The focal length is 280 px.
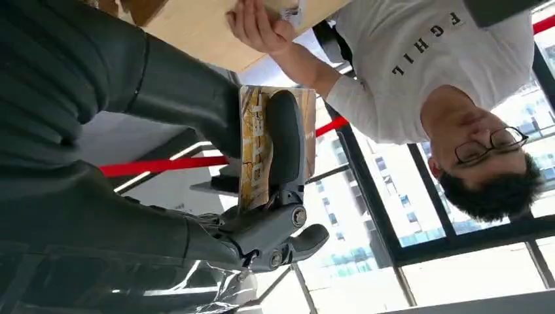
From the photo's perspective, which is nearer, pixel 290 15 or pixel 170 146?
pixel 290 15

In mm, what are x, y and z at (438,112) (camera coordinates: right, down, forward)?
(395, -114, 692)

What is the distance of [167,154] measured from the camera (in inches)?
129.83

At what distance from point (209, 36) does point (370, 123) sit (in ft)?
1.726

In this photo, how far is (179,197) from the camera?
10.694 feet

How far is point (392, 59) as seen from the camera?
787 millimetres

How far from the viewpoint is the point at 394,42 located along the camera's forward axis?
2.558 feet

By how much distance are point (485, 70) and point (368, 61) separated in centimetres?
29.4

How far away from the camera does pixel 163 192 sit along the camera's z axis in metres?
3.251

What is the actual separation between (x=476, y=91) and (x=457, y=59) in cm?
9.4

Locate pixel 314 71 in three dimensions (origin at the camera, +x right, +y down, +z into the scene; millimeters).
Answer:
(105, -254, 821)

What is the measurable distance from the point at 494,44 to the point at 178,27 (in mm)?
748

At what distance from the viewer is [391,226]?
3249mm

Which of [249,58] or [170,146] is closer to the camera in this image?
[249,58]

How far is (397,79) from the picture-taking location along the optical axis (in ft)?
2.573

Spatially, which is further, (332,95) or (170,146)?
(170,146)

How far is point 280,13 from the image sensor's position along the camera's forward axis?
1.861 ft
